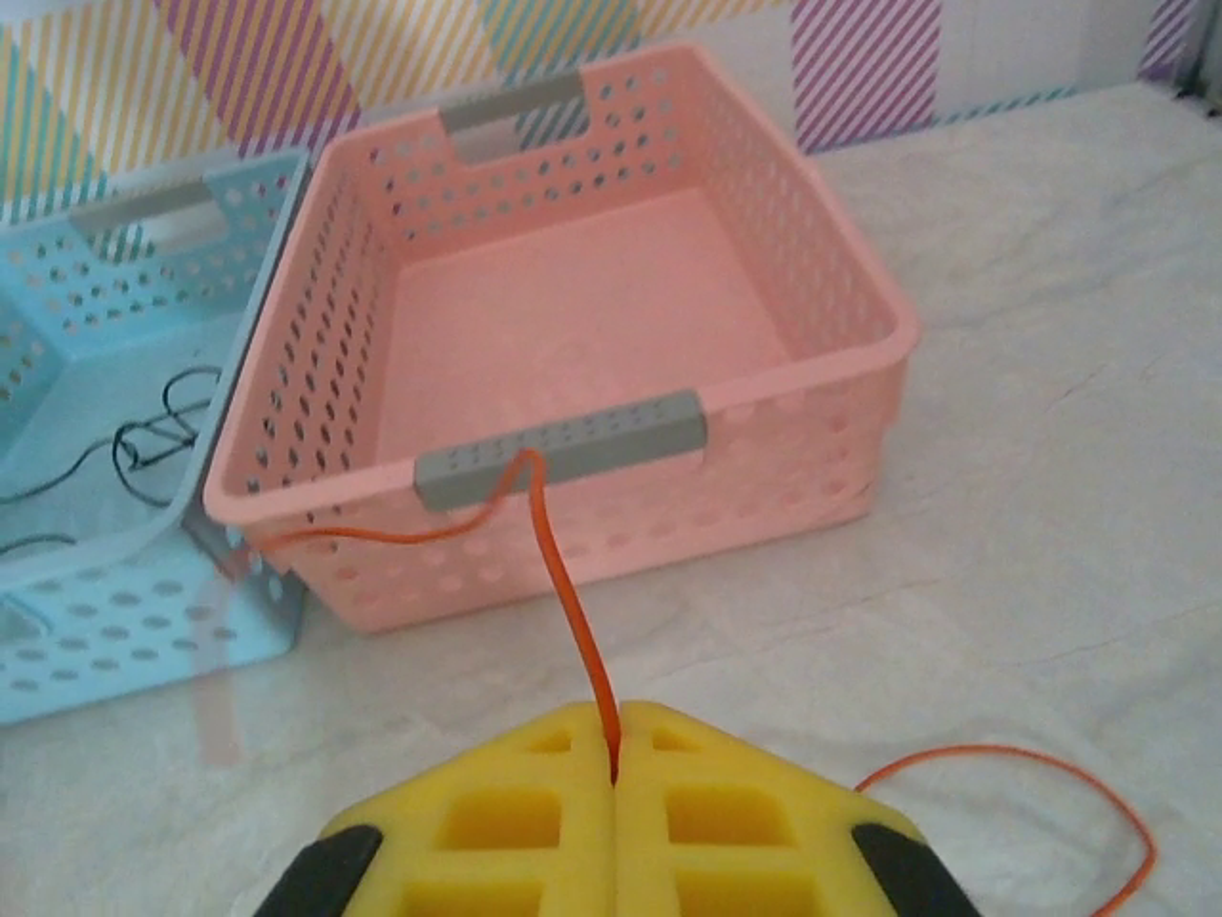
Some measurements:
how wide would u say the pink basket at [642, 297] is
Answer in cm.
=> 21.0 centimetres
Of the pink basket at [642, 297] and the blue basket at [125, 329], which sits deeper in the scene?
=> the blue basket
